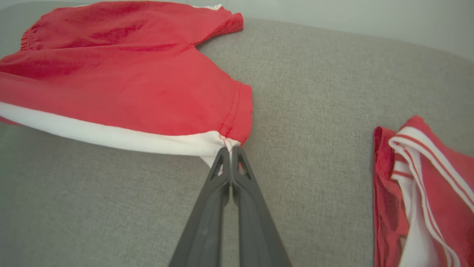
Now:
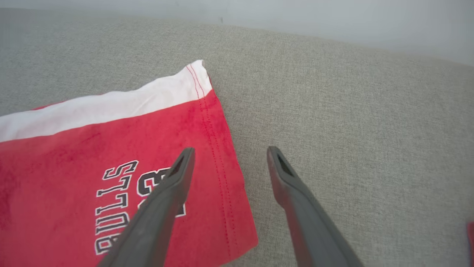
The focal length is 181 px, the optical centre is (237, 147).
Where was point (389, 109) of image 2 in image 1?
[324, 62]
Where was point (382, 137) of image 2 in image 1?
[315, 77]
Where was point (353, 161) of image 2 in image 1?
[291, 89]
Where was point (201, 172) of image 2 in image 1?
[187, 88]
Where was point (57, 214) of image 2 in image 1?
[91, 105]
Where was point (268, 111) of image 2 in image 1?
[238, 59]
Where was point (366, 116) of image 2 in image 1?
[306, 65]
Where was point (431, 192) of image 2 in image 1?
[346, 109]
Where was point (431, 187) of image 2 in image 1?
[346, 107]
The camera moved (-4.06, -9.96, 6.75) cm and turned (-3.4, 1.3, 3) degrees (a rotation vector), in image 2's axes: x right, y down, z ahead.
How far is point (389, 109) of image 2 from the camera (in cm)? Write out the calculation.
Same point in image 1: (324, 62)
Lens distortion: small
With the camera's turn undone = (324, 62) rotated by (3.4, -1.3, -3) degrees = (317, 45)
Disparity in x = 317 − 389 = -72 px
Pixels from centre = 317 − 237 = 80 px
Depth = (focal length × move right − pixels from centre × move ahead) ÷ disparity = (181 × (-4.06) − 80 × 6.75) ÷ (-72) = (-734.86 − 540) ÷ (-72) = -1274.86 ÷ (-72) = 17.7 cm
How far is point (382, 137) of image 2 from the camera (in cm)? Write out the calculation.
Same point in image 1: (315, 77)
Lens distortion: small
With the camera's turn undone = (315, 77) rotated by (3.4, -1.3, -3) degrees = (308, 61)
Disparity in y = 61 − 137 = -76 px
Pixels from centre = 61 − 147 = -86 px
Depth = (focal length × move down − pixels from centre × move ahead) ÷ disparity = (181 × (-9.96) − (-86) × 6.75) ÷ (-76) = (-1802.76 − (-580.5)) ÷ (-76) = -1222.26 ÷ (-76) = 16.1 cm
